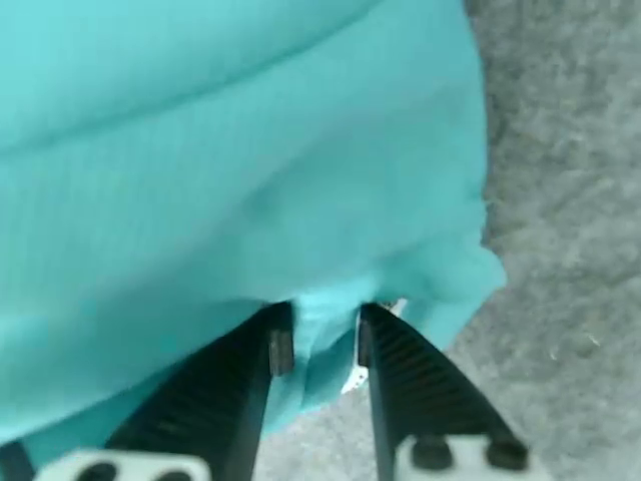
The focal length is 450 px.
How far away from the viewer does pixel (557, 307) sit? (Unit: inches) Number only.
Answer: 5.1
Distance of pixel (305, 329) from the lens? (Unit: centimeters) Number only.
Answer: 12.3
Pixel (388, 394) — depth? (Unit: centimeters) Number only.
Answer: 9.3
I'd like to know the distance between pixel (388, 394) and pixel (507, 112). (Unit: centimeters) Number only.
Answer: 6.5
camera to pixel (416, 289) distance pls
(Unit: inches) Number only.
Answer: 4.6
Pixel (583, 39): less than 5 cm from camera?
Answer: No
